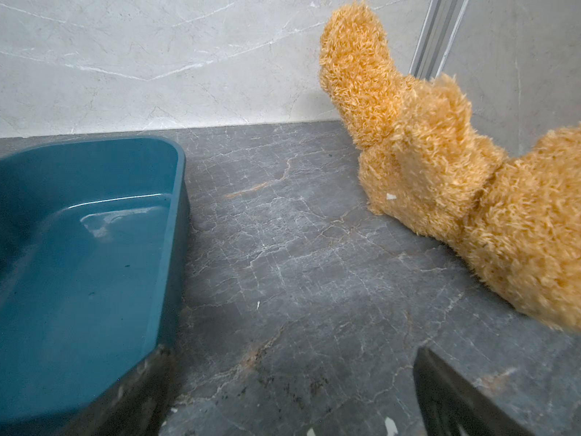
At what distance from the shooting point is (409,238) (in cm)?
24.4

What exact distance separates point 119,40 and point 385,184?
0.392 meters

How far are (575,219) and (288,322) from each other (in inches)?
7.37

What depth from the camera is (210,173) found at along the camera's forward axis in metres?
0.311

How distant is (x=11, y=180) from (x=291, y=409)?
0.290 m

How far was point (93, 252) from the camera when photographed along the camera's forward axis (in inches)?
8.89

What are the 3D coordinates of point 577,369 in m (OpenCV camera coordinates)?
(0.202, 0.099, 0.167)

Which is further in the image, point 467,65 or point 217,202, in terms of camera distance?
point 467,65

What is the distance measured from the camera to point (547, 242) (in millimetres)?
139

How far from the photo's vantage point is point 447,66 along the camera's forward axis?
1.284ft

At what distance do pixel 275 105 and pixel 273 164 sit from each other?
13.9cm

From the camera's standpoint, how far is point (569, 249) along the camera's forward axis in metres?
0.132

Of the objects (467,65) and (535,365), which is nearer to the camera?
(535,365)

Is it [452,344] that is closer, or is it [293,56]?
[452,344]

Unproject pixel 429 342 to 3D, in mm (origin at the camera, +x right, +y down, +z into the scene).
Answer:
(104, 86, 179)

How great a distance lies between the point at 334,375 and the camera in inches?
6.50

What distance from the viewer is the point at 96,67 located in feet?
1.156

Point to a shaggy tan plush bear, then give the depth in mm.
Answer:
(488, 208), 171 mm
